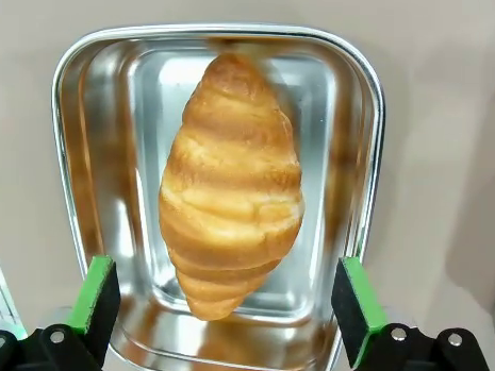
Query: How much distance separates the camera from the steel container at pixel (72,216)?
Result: 16.4 centimetres.
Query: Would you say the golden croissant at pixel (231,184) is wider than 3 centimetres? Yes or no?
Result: Yes.
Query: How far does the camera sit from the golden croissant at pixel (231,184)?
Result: 15.9 centimetres.
